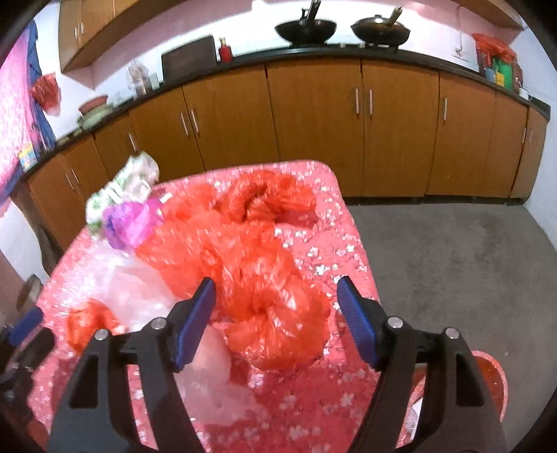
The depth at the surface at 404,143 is 78.6 centimeters.
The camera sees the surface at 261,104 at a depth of 77.4 centimeters.
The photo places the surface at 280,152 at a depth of 91.3 centimeters.
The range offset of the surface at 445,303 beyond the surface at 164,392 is 52.6 centimeters.
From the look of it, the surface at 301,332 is 9.8 centimeters from the camera.
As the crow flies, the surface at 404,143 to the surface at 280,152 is 57.7 centimeters.
